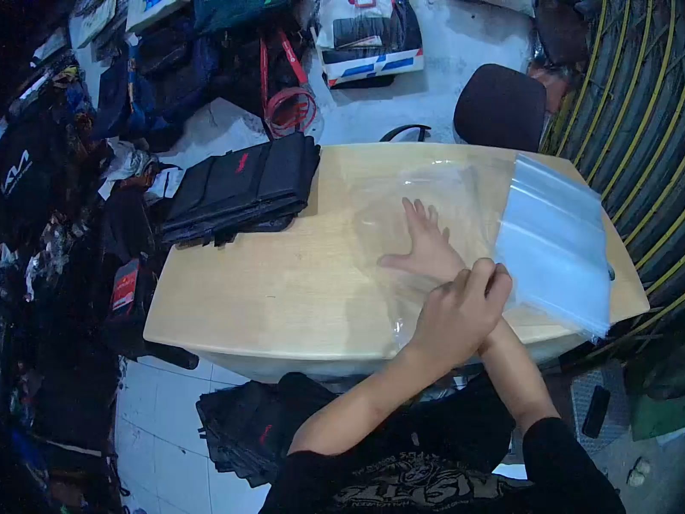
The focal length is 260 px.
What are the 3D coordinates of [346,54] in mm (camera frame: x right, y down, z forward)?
(-12, -730, 746)

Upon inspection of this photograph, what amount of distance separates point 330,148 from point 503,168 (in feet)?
1.575

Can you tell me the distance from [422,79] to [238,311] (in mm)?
1142

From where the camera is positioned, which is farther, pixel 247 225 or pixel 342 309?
pixel 247 225

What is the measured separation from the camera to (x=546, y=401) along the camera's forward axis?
22.5 cm

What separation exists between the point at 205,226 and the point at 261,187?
5.58 inches

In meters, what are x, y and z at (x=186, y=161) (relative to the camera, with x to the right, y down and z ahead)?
(-0.907, -0.544, 1.244)

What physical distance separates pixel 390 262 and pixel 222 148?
48.93 inches

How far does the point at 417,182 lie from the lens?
55.6cm

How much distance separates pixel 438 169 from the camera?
22.74 inches

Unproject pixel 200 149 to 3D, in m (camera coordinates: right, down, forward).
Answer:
(-0.792, -0.584, 1.202)

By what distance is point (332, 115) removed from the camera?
112.6cm

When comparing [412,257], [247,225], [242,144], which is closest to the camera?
[412,257]

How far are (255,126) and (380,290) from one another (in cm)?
114.0

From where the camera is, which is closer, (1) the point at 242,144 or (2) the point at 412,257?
(2) the point at 412,257

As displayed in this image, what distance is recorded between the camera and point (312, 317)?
1.383 feet

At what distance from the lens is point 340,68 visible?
0.806m

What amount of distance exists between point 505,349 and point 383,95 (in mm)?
1145

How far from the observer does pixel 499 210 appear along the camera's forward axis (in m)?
0.502

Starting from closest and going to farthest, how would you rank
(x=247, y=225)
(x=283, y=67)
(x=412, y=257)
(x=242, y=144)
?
(x=412, y=257) < (x=247, y=225) < (x=283, y=67) < (x=242, y=144)

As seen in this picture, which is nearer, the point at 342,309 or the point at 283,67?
the point at 342,309

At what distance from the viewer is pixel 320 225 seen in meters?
0.534

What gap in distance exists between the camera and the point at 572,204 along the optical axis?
484mm
